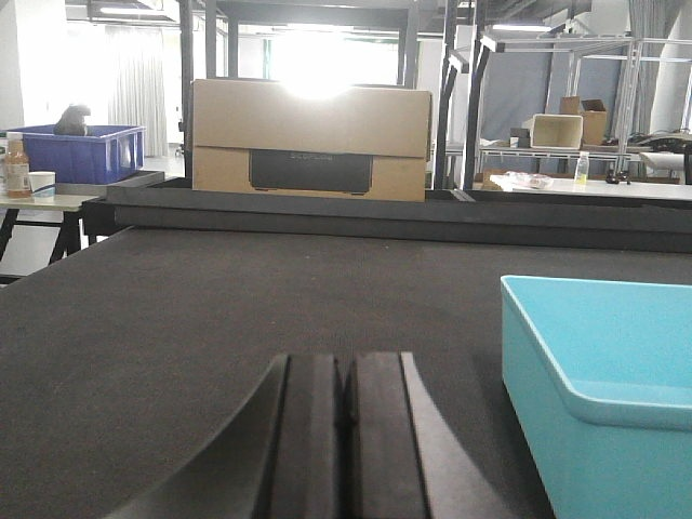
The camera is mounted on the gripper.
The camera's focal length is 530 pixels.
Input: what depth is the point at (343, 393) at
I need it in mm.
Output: about 97 mm
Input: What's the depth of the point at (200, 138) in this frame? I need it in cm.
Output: about 105.8 cm
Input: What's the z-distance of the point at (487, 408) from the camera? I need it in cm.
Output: about 43.3 cm
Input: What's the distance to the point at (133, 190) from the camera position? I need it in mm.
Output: about 1010 mm
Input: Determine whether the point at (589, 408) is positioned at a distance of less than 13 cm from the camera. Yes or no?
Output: no
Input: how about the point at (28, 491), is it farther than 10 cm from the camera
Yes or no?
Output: yes
